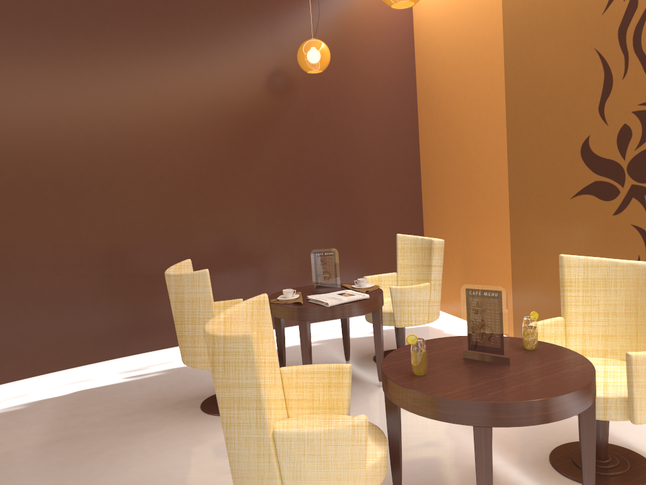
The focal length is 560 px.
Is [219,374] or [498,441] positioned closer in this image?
[219,374]

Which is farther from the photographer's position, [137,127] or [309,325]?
[137,127]

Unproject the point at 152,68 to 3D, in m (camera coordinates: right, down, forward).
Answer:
(-1.51, -1.54, 4.95)

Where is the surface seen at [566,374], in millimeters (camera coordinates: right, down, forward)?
(961, 519, 2205)

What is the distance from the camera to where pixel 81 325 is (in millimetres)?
4758

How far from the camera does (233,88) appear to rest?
5.28 meters

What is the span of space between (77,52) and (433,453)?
4.11 metres

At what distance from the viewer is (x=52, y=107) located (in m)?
4.56

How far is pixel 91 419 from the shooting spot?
3841 mm

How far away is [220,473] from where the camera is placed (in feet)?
9.78

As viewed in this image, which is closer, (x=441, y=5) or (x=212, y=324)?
(x=212, y=324)

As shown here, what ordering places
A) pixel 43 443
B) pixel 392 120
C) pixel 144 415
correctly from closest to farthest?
pixel 43 443, pixel 144 415, pixel 392 120

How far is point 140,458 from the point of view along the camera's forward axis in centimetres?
322

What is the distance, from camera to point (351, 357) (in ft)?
15.8

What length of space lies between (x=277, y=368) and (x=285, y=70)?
3713 mm

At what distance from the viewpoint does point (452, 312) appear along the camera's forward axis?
5661 millimetres

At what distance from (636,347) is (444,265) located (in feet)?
9.40

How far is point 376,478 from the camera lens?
2071 millimetres

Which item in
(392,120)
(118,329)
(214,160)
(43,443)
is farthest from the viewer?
(392,120)

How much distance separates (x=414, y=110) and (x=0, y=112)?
3.84 meters

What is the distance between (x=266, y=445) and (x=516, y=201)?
3302mm

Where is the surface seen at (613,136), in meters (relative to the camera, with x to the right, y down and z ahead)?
(1.83, -0.67, 3.52)

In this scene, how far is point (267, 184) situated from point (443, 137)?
179 cm
